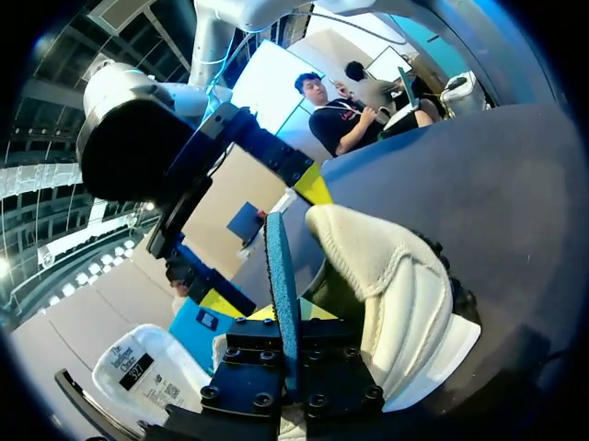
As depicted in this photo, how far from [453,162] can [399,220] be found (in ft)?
0.365

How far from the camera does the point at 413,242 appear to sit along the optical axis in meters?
0.072

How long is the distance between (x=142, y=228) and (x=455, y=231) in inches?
276.29

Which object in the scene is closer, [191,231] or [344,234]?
[344,234]

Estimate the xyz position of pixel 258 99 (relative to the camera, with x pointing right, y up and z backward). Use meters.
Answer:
(-0.324, 1.172, -1.527)

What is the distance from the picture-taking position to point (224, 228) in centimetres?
242.0

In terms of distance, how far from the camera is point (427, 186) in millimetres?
202

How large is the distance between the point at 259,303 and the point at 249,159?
6.677ft

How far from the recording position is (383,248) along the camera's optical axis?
6.8 centimetres

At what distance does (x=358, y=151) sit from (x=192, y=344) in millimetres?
704

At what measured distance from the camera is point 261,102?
1.544 meters

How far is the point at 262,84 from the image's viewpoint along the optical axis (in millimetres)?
1403

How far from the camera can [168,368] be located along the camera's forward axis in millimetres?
86

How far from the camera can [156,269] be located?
202.7 cm

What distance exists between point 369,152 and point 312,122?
2.936 feet

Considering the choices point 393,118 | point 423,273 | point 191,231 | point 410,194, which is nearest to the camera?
point 423,273

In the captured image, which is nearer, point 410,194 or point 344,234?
point 344,234

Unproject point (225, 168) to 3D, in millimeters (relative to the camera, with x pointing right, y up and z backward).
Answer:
(-823, 685, -2195)

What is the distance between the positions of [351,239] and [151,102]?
4.75 inches

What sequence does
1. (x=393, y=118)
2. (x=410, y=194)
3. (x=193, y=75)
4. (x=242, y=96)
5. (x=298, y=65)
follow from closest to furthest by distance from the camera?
(x=410, y=194)
(x=193, y=75)
(x=393, y=118)
(x=298, y=65)
(x=242, y=96)

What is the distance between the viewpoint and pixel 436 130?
0.794ft

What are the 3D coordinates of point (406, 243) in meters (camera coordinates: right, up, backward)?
(0.046, -0.008, -0.070)

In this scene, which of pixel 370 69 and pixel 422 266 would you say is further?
pixel 370 69
